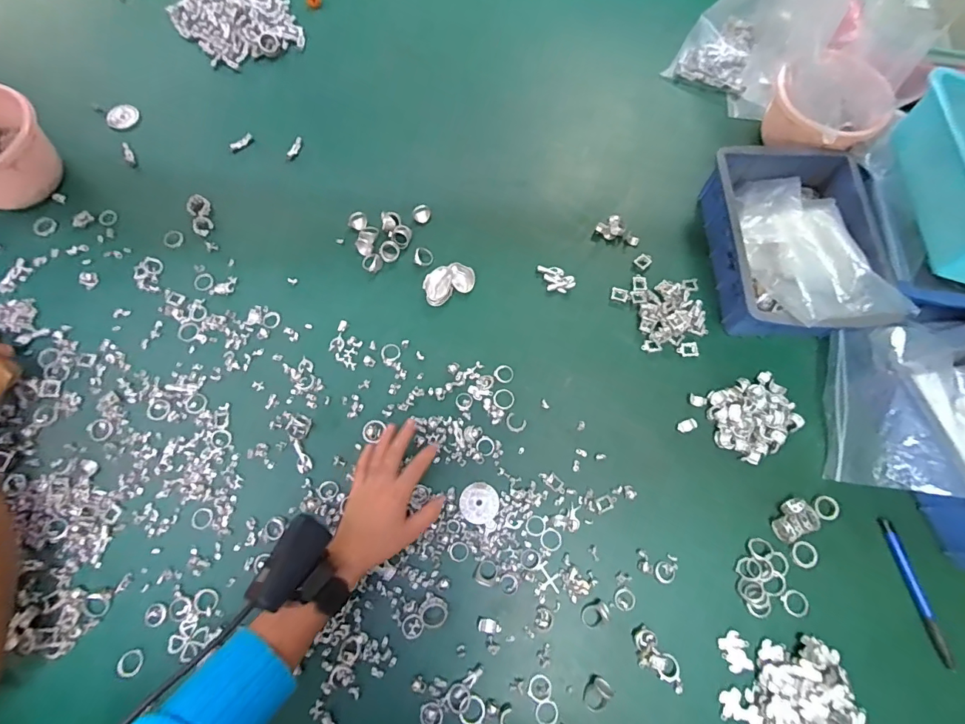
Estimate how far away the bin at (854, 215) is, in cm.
56.8
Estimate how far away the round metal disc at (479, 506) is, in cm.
49.3
